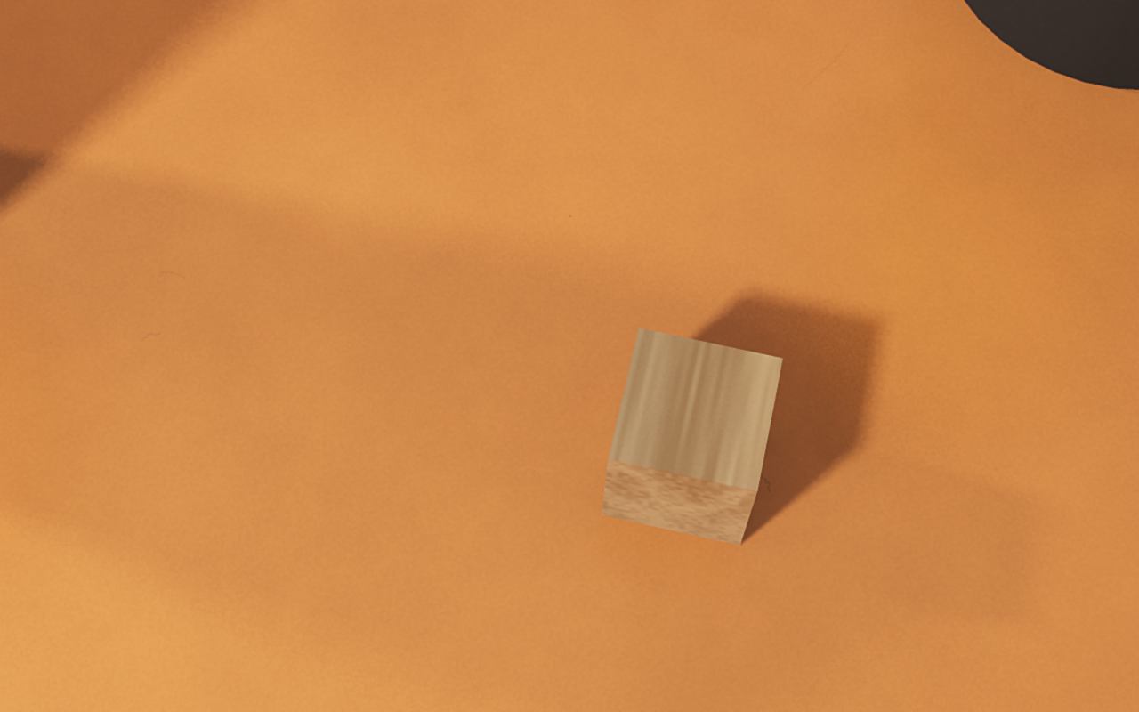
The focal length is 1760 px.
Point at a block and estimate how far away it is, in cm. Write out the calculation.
Location: (690, 436)
Endpoints: (671, 529), (710, 343)
Span in pixels = √((710 - 671)² + (529 - 343)²) = 190 px
Actual span ≈ 3.5 cm
Distance from the camera = focal length · actual span / span in pixels = 1760 · 3.5 / 190 = 32.4 cm
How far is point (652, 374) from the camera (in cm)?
30.6
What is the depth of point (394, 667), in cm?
30.8
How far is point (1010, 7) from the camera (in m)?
0.36
